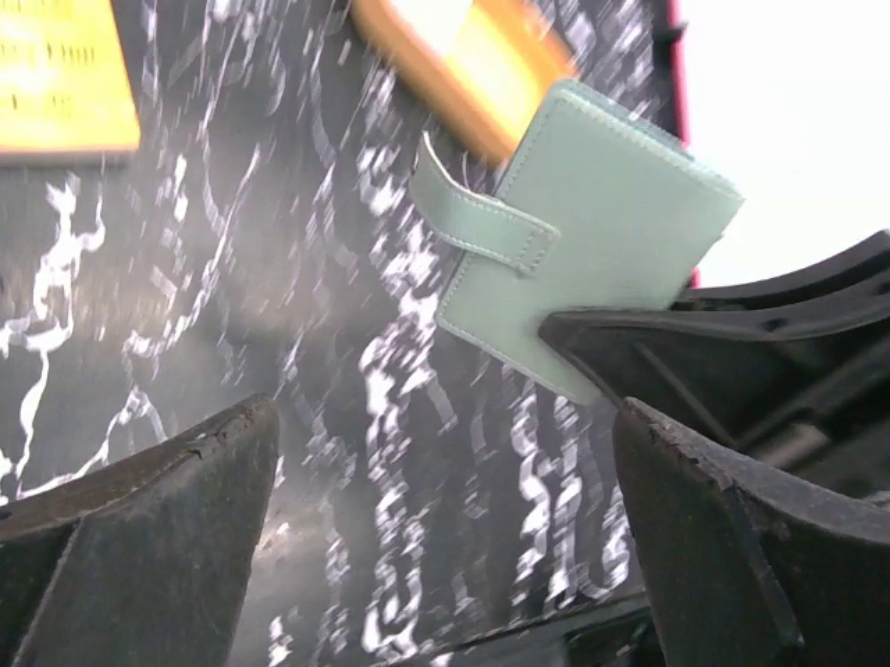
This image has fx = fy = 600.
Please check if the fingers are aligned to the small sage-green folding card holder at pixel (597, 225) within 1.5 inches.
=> No
